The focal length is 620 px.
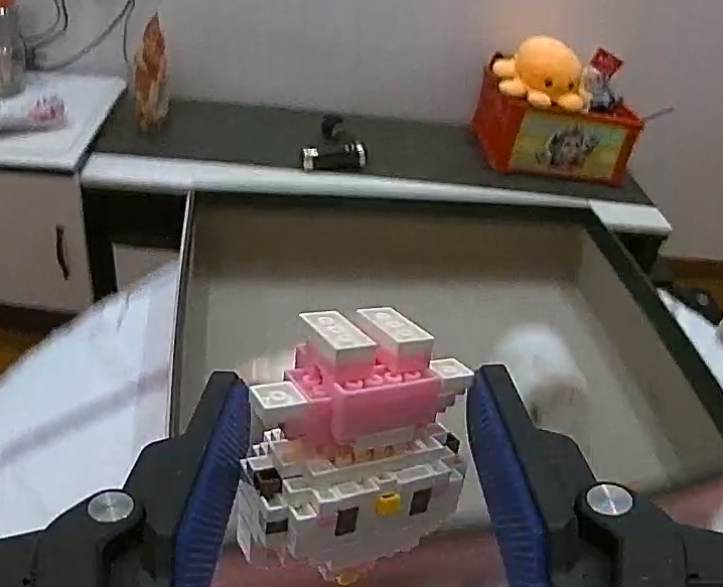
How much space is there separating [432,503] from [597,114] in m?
1.24

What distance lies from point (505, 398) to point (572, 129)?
1214mm

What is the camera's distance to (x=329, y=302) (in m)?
0.39

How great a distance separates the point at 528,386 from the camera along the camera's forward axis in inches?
11.52

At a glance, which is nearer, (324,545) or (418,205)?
(324,545)

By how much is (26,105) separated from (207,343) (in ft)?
3.29

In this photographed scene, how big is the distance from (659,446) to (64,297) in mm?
1140

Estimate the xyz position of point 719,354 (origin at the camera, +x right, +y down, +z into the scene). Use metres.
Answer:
(0.264, 0.052, 0.405)

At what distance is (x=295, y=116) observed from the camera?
4.247 feet

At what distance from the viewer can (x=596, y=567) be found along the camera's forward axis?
70 mm

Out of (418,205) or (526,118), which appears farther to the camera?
(526,118)

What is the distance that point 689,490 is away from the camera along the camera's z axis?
254 mm

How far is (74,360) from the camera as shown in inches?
12.51

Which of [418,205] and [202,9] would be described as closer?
[418,205]

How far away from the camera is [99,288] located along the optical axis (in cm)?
118.0

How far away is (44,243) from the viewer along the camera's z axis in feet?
3.50

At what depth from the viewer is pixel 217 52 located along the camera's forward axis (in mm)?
1235

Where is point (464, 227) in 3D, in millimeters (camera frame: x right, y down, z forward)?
(70, -45, 417)

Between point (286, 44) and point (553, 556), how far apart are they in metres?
1.31

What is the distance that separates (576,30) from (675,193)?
0.60 m

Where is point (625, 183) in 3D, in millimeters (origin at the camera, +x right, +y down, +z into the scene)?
(602, -238, 1305)

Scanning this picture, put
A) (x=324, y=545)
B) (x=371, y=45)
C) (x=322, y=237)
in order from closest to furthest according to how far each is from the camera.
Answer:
(x=324, y=545) < (x=322, y=237) < (x=371, y=45)

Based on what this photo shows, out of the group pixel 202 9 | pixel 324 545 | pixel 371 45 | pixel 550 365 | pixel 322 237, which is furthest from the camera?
pixel 371 45
